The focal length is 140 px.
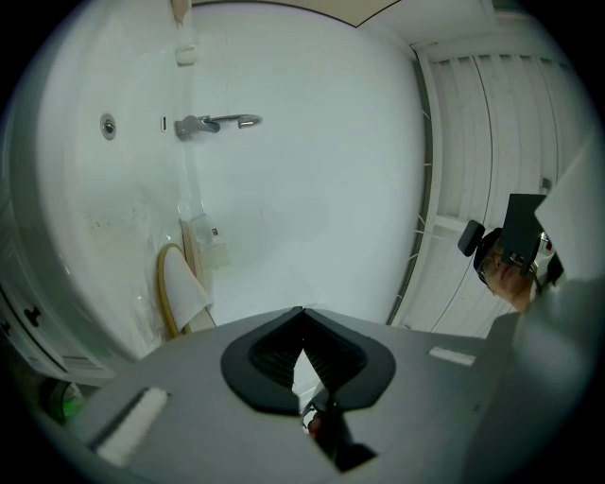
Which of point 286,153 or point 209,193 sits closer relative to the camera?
point 209,193

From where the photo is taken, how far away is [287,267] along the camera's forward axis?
68.2cm

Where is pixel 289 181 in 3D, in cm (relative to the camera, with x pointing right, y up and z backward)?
(-5.4, 24.2, -55.7)

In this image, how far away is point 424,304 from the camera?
141.7cm

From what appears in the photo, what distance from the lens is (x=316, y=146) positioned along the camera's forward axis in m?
0.556

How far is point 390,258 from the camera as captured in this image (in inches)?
47.02

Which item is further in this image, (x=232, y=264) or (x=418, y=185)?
(x=418, y=185)

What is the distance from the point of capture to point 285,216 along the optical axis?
1.963 feet

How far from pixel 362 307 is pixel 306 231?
1038mm

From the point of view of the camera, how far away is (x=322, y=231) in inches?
28.17

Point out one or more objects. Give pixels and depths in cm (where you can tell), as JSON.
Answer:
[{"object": "slipper", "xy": [184, 288]}, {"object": "faucet", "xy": [213, 124], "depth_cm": 28.2}]

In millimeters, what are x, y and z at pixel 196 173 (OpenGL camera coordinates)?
(-359, 227, -387)

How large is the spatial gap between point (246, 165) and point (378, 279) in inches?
51.91

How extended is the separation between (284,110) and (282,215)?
0.435 m

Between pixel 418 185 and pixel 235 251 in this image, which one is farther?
pixel 418 185

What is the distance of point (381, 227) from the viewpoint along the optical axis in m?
0.959

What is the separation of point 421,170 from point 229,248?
1.695 m

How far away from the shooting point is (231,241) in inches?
20.48
